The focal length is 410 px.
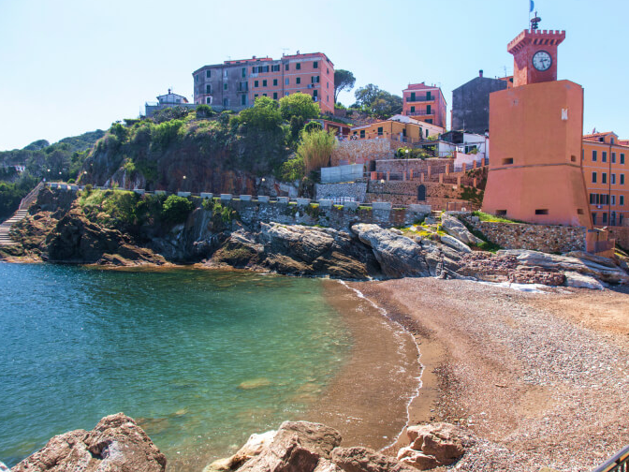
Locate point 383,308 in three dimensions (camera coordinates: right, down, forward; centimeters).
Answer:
(398, 418, 2345)

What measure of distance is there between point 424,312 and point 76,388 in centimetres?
1563

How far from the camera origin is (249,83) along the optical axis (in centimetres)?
7677

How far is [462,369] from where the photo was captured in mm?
13594

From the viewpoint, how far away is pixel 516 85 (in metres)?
32.2

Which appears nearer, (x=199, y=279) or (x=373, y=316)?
(x=373, y=316)

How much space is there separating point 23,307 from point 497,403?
27.8 meters

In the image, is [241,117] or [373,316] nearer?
[373,316]

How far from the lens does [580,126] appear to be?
31.5m

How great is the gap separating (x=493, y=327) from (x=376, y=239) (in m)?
17.6

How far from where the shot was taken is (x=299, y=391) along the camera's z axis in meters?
13.0

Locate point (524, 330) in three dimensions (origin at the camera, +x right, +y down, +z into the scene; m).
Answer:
(8.75, 3.91, 16.64)

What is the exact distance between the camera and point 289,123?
193 ft

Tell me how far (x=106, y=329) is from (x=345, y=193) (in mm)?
29486

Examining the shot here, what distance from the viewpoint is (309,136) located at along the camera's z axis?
51.1m

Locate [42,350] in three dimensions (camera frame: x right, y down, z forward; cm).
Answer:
(-1161, 491, 1808)

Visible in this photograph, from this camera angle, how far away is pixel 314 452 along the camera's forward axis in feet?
24.4

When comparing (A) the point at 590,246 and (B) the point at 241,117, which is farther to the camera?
(B) the point at 241,117

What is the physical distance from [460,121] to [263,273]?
137 ft

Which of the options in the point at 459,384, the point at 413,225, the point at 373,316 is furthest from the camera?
the point at 413,225

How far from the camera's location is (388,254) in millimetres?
33035

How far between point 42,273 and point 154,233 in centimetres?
1340

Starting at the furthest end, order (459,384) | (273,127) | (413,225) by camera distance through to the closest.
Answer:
(273,127) > (413,225) > (459,384)
